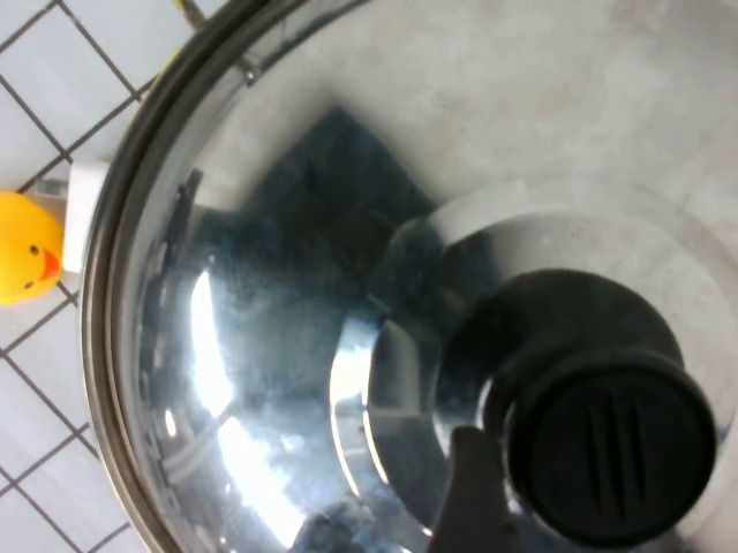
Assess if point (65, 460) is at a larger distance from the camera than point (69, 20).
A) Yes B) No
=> A) Yes
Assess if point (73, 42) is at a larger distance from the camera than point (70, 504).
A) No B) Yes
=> A) No
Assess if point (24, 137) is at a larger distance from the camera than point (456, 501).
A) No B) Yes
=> B) Yes
